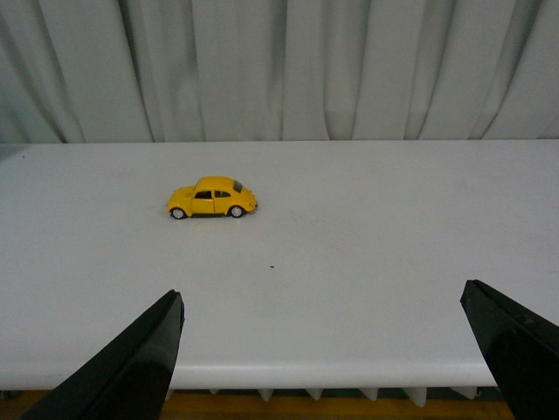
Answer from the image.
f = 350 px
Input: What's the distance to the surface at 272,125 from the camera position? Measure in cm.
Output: 68.3 cm
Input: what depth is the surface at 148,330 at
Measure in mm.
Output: 81 mm
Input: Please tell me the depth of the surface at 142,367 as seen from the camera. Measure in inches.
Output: 3.1 in
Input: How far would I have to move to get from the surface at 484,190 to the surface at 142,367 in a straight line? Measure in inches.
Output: 24.0 in
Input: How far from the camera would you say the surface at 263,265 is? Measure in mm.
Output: 411 mm
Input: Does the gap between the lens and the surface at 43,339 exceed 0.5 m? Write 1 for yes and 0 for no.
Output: 0
